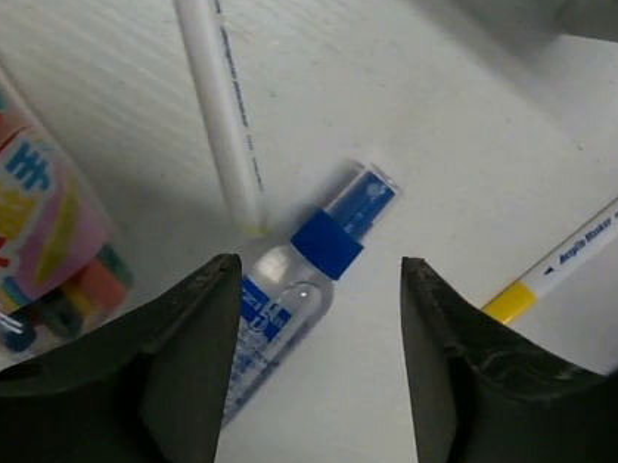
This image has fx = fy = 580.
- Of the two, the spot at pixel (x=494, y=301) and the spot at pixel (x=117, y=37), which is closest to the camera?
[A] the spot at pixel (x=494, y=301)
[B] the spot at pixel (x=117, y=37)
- B
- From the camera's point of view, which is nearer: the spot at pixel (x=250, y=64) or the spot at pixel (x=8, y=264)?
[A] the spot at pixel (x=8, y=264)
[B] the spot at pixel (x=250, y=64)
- A
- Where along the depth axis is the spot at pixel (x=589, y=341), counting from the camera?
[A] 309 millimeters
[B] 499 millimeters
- A
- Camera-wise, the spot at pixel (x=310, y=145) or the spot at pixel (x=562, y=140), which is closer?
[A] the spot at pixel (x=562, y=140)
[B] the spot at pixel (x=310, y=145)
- B
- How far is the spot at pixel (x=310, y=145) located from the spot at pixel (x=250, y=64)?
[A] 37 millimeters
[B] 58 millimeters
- A
